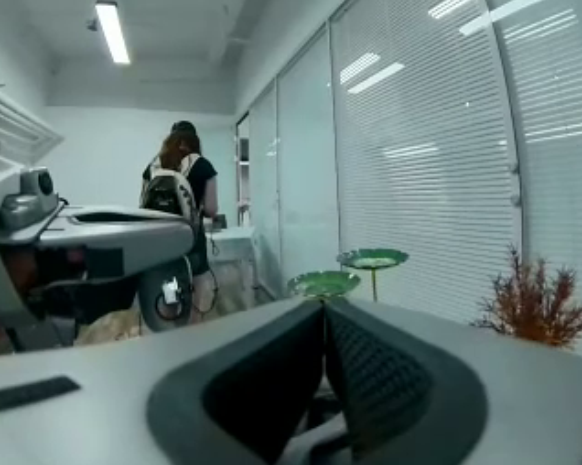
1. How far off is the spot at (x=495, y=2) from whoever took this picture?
23.0 in
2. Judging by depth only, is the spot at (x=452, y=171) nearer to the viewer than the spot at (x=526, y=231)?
nope
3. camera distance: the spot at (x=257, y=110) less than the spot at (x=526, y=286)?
nope
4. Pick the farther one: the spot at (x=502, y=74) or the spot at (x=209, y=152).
the spot at (x=209, y=152)
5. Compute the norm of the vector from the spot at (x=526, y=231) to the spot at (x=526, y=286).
15.5 in
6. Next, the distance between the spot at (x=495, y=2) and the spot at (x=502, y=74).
11.0 in
